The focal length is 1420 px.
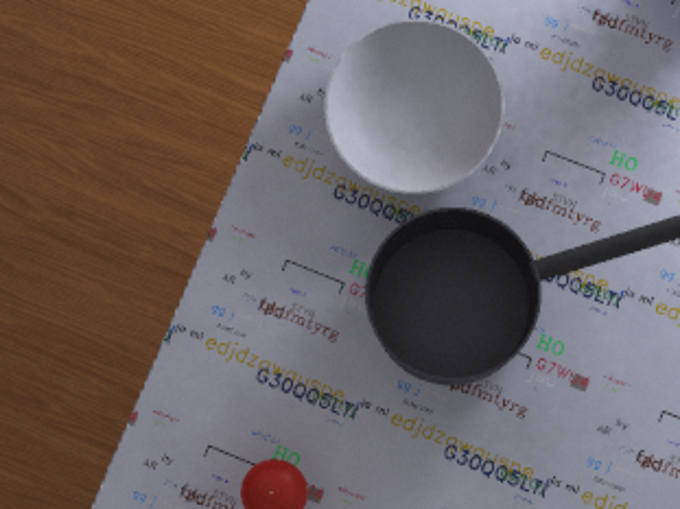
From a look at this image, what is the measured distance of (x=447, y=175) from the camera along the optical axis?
4.786ft

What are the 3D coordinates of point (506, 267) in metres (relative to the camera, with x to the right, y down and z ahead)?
(0.171, 0.014, 1.462)

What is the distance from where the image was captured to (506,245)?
1.441m

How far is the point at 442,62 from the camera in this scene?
1490mm

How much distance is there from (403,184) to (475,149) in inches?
3.26

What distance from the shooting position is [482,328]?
1453mm

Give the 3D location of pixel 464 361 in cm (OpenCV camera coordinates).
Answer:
(12.7, 10.9, 144.9)

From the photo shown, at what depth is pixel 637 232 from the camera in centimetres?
135.1

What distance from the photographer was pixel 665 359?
4.729 feet

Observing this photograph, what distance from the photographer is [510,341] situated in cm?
144.9

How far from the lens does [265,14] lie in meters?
2.154

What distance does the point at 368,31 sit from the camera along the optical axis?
57.52 inches

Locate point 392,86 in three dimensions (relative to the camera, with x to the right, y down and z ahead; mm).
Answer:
(55, -177, 1499)
